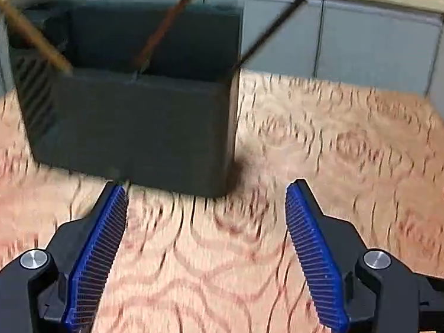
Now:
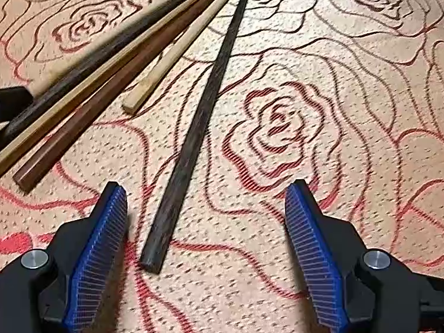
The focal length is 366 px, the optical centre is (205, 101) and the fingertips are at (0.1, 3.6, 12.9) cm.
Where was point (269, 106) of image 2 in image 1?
out of view
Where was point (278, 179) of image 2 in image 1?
out of view
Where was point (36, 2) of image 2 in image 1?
out of view
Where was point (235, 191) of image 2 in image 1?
out of view
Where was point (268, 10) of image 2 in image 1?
[132, 252]
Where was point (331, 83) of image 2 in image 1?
out of view
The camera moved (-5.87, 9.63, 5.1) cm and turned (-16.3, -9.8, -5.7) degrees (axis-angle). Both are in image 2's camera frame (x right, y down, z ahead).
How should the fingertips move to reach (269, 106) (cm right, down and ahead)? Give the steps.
Match in image 1: out of view, so can't triangulate
Depth: about 17.1 cm
Right of the camera = (x - centre x) * depth / focal length = (269 - 205) * 17.1 / 366 = 3.0 cm
Down from the camera = (y - centre y) * depth / focal length = (106 - 101) * 17.1 / 366 = 0.2 cm
Offset = (right, down, depth) - fingertips = (3.0, 0.2, 17.1) - (0.1, 3.6, 12.9) = (2.9, -3.4, 4.2) cm
If I closed now, would that point be between the fingertips? no
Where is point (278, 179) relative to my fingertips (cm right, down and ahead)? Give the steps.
Match in image 1: out of view, so can't triangulate
Depth: about 14.1 cm
Right of the camera = (x - centre x) * depth / focal length = (278 - 205) * 14.1 / 366 = 2.8 cm
Down from the camera = (y - centre y) * depth / focal length = (179 - 101) * 14.1 / 366 = 3.0 cm
Offset = (right, down, depth) - fingertips = (2.8, 3.0, 14.1) - (0.1, 3.6, 12.9) = (2.7, -0.6, 1.2) cm
If I closed now, would that point be between the fingertips? maybe
